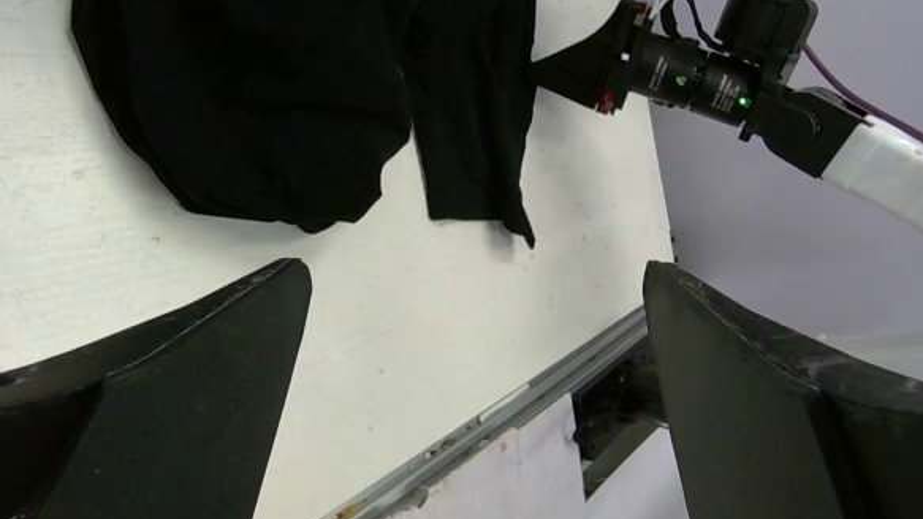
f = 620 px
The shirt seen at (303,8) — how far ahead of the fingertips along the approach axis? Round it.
22 cm
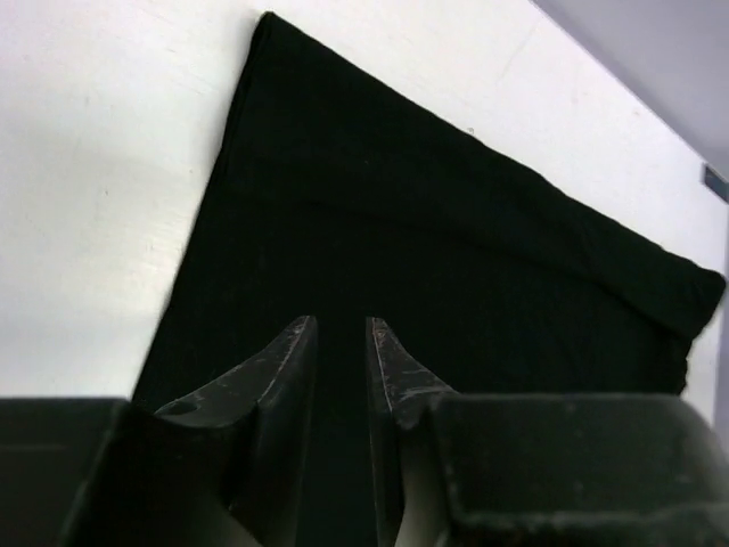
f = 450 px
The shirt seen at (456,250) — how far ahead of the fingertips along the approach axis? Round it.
19 cm
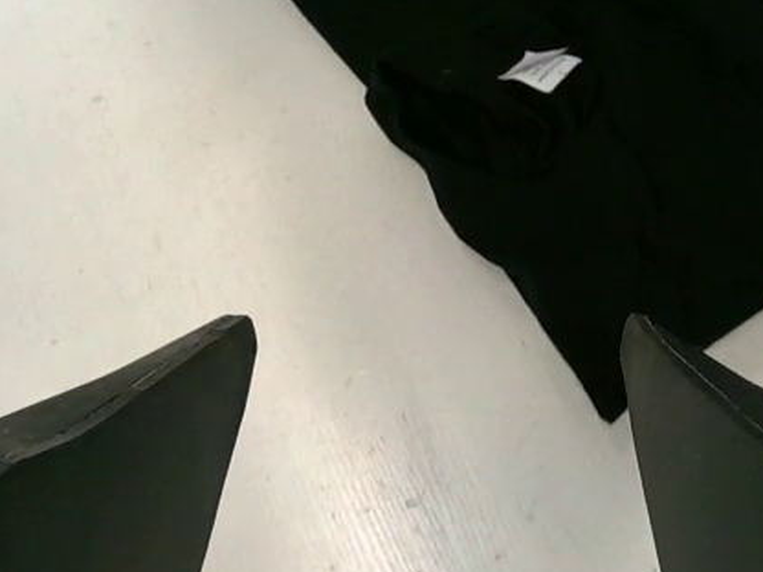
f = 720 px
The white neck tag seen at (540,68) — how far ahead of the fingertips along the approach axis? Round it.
20 cm
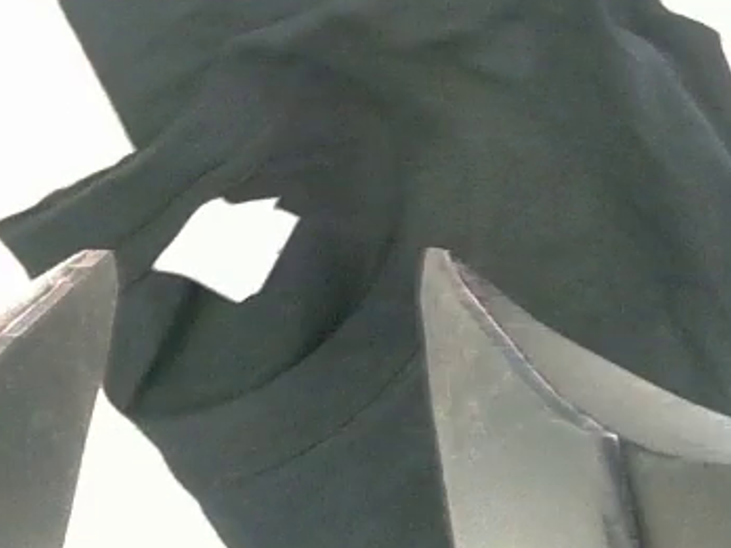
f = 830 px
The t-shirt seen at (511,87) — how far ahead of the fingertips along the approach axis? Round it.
11 cm
